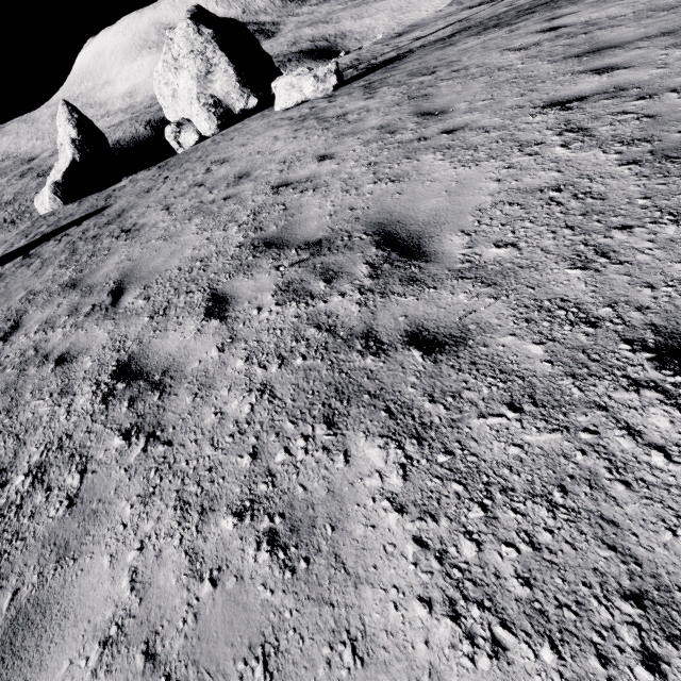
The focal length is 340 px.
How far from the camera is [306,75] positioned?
13.5 metres

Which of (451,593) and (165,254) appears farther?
(165,254)

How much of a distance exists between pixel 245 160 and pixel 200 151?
20.7ft

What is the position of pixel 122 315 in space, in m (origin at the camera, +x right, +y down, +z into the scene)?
(-2.70, -0.31, 4.22)

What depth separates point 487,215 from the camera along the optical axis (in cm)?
305

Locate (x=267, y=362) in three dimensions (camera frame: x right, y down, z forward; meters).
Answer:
(-0.56, 0.17, 2.64)

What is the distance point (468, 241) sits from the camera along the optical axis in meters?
2.89

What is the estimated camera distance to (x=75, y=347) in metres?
4.03

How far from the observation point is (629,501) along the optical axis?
4.37ft

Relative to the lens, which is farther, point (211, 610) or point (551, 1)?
point (551, 1)

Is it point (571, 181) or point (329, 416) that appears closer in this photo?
point (329, 416)

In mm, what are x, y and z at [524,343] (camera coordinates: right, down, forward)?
(1079, 16, 2002)

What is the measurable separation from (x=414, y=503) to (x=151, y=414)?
6.93 feet

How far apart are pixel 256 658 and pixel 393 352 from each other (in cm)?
166

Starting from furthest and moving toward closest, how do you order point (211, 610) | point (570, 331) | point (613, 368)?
point (570, 331) > point (613, 368) > point (211, 610)

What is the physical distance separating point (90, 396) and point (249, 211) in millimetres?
3576

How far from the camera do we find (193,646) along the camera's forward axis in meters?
1.49

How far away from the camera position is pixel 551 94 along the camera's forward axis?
14.9ft

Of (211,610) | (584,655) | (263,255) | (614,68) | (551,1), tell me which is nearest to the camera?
(584,655)

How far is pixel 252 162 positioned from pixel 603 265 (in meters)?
8.08

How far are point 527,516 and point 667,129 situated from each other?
3709 mm

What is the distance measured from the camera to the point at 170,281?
4.48 meters

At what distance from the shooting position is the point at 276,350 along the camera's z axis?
2.71 m
